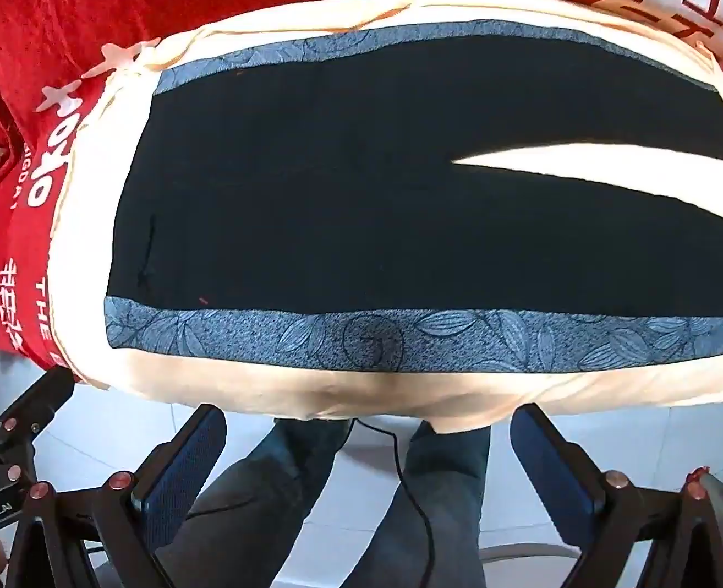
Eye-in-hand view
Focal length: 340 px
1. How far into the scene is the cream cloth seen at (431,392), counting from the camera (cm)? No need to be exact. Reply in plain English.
26 cm or so.
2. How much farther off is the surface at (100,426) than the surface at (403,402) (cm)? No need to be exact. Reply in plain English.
Close to 81 cm.
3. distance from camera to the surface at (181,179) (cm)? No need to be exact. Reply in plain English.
About 31 cm from the camera.
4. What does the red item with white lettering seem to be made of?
It seems to be made of soft fabric.
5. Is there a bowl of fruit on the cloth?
No, there isn't.
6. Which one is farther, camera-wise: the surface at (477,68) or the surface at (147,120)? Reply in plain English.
I'd go with the surface at (147,120).
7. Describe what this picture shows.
A pair of black pants with patterned blue-grey strips along the edges lies flat on a cream cloth beside a red fabric, with black gripper jaws and a person's legs visible below.
